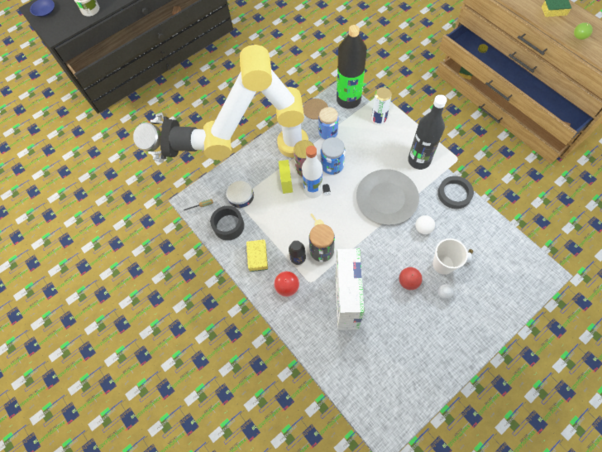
What's the camera depth reading for the ball at (x=425, y=224)?
1.35 m
distance camera the spot at (x=299, y=162)
1.42 m
For this image, determine the depth of the bottle at (x=297, y=252).
1.30 m
So how far away from us is the cup at (x=449, y=256) in this picture?
1.35 m
So how far away from us is the sponge at (x=256, y=255) in this picture?
1.36 m
